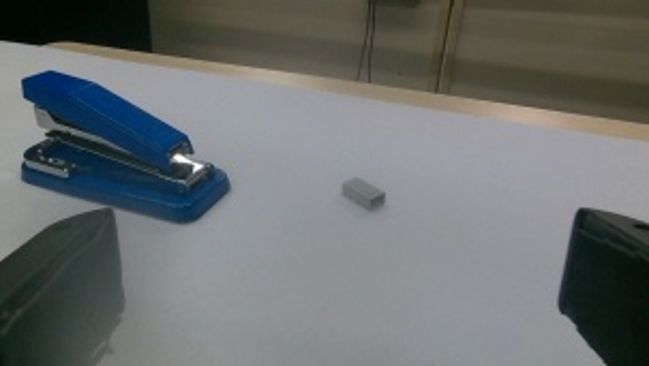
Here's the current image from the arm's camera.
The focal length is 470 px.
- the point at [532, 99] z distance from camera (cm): 144.8
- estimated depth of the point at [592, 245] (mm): 84
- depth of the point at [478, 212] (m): 0.271
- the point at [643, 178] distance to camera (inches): 12.1
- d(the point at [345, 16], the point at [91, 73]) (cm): 111.5
